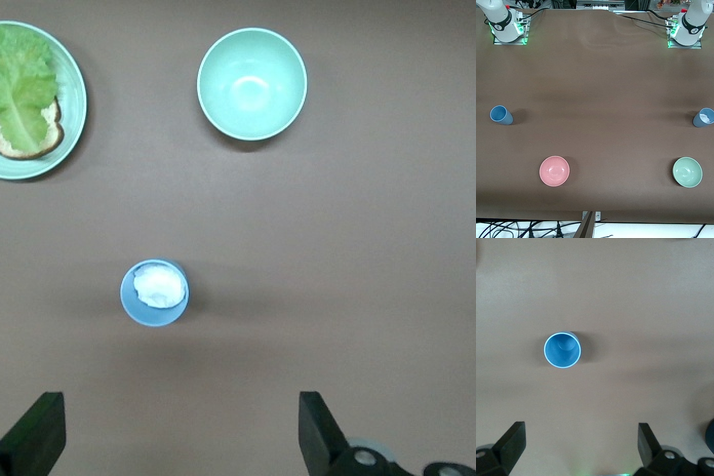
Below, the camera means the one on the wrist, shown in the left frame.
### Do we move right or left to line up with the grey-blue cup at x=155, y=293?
I'm going with left.

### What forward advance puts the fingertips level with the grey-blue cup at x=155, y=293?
Around 39.7 centimetres to go.

